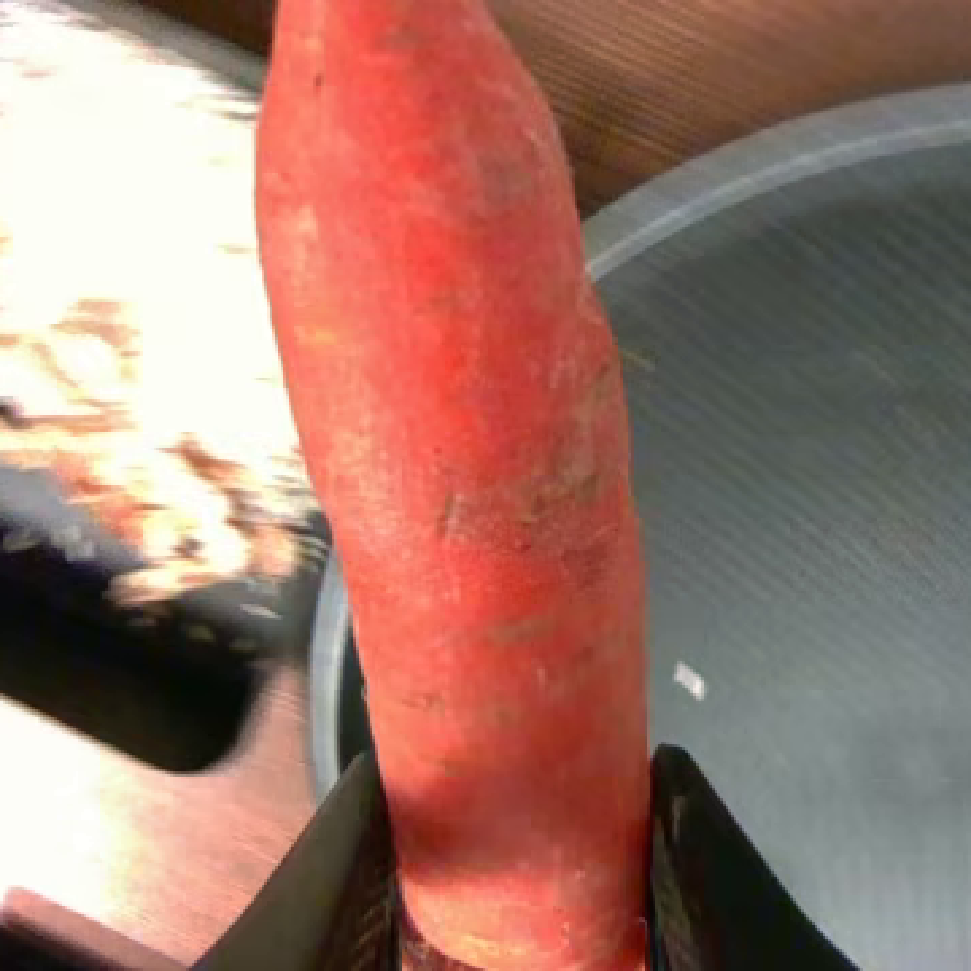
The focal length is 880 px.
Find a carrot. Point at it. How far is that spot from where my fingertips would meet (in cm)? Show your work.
Where the fingertips would meet: at (524, 798), depth ≈ 9.5 cm
Carrot: at (451, 486), depth ≈ 7.0 cm
Ahead = object depth - fingertip depth = 7.0 - 9.5 = -2.5 cm
Right of the fingertips ≈ -0.6 cm
Down from the fingertips ≈ -3.4 cm
Straight-line distance = sqrt(ahead^2 + right^2 + down^2) = sqrt((-2.5)^2 + (-0.6)^2 + (-3.4)^2) = 4.3 cm
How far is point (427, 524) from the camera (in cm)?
7.2
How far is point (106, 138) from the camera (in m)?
0.236
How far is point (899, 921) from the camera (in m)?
0.272
